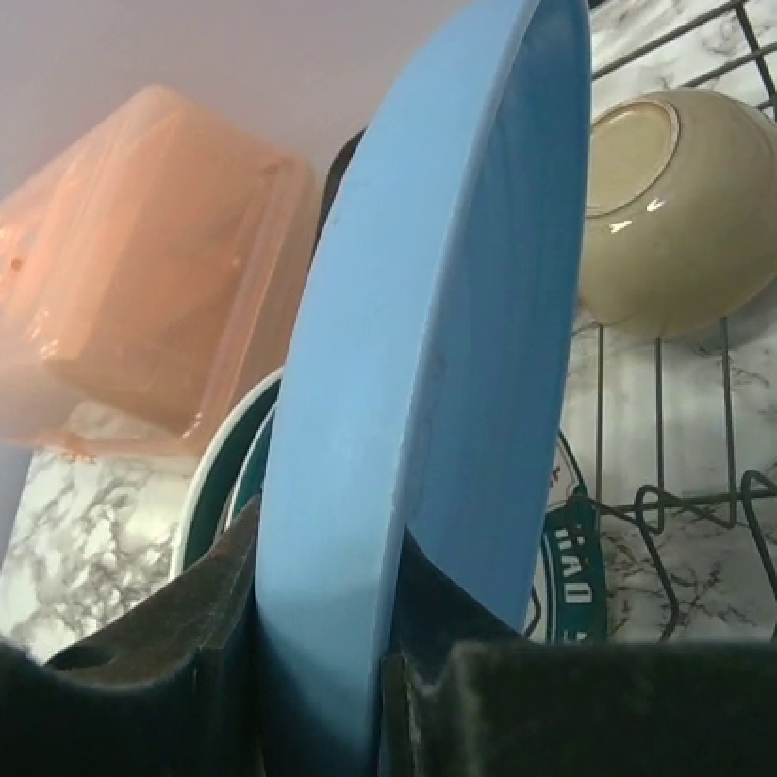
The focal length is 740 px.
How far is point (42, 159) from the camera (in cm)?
67.3
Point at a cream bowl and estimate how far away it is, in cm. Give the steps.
Position in the image: (698, 197)
Edges: (688, 332), (706, 92)
Size in pixels = sqrt((706 - 688)^2 + (332 - 92)^2) = 241 px
Physical size: about 10.0 cm
Distance from the camera = focal length * physical size / size in pixels = 740 * 10.0 / 241 = 30.7 cm
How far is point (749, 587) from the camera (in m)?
0.30
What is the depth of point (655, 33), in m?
0.45
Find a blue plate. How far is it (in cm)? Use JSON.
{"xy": [430, 347], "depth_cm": 8.2}
